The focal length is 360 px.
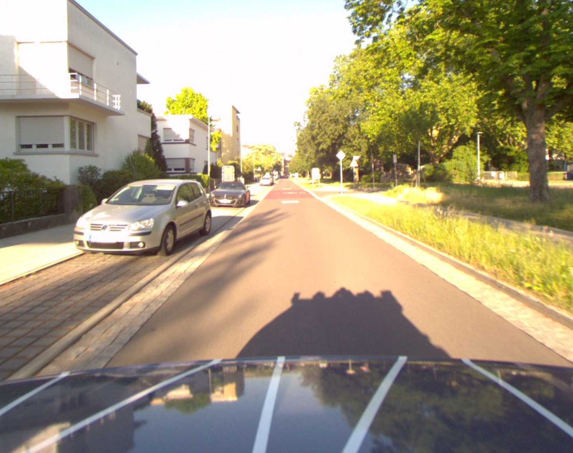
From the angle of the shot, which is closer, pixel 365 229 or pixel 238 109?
pixel 365 229

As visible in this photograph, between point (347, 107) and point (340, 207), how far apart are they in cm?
2026

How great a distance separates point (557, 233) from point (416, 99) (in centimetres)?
2709

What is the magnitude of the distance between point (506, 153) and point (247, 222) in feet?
150

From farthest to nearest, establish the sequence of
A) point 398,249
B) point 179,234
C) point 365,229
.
point 365,229 → point 398,249 → point 179,234

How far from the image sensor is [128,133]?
21196 mm

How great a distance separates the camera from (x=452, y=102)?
103 feet

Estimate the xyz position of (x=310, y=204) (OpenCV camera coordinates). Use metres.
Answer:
(1.38, -1.36, 21.26)

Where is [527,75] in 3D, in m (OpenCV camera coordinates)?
(7.44, -4.66, 10.69)

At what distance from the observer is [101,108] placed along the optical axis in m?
16.1

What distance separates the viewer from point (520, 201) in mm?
15163

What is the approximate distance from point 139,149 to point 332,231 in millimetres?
14578

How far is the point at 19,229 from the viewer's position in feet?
29.3

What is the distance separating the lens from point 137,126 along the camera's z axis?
22516 millimetres

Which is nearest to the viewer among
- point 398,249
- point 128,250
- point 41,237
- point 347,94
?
point 128,250

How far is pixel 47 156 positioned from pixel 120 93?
657cm

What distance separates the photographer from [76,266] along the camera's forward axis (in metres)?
6.97

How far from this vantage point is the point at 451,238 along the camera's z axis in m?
7.66

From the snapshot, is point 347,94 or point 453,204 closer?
point 453,204

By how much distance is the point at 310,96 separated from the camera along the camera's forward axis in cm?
4552

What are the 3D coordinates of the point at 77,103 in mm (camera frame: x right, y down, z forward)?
(-9136, -5354, 14937)

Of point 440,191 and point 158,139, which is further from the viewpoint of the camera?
point 158,139

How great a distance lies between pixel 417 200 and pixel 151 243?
50.9ft
